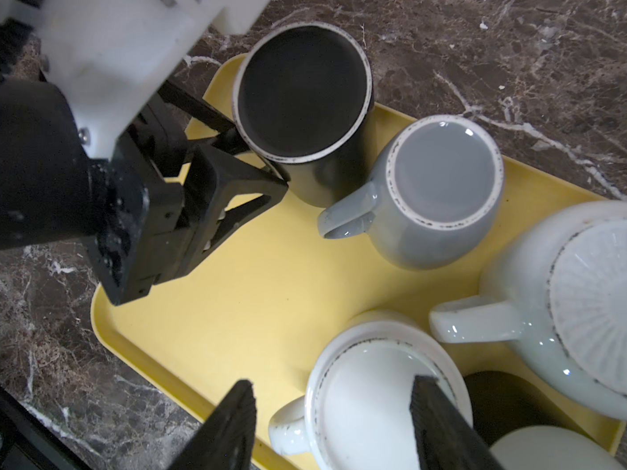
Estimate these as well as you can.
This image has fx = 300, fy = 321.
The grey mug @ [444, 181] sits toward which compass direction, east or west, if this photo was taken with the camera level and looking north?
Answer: East.
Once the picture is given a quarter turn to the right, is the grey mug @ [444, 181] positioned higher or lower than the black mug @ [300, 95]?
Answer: Lower.
